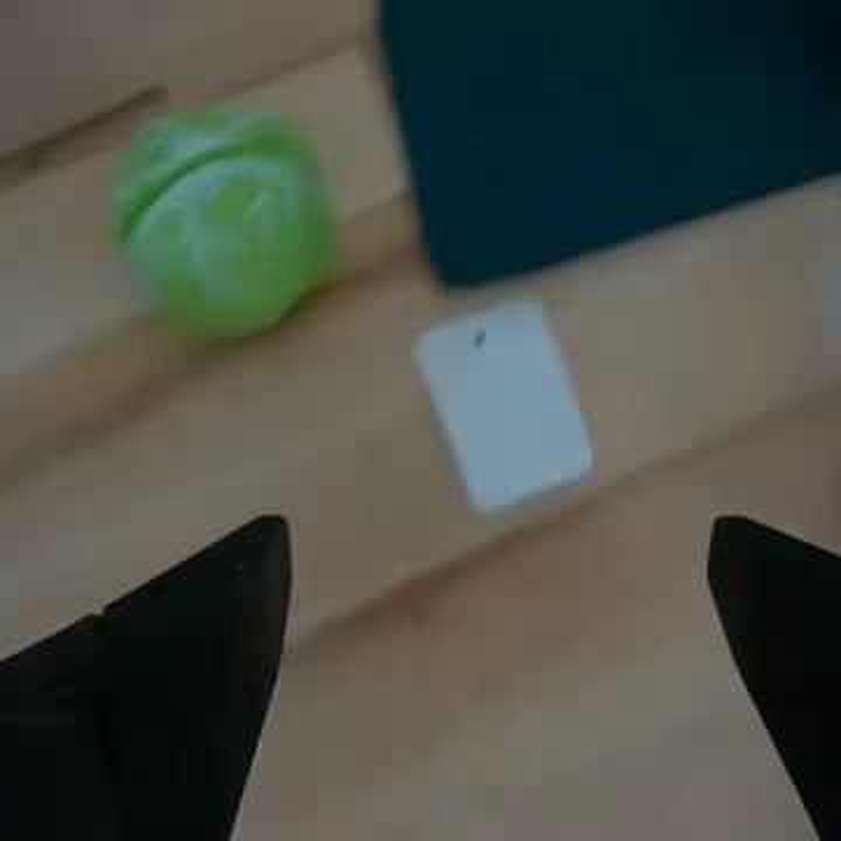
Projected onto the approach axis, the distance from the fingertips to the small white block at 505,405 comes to 0.090 metres.
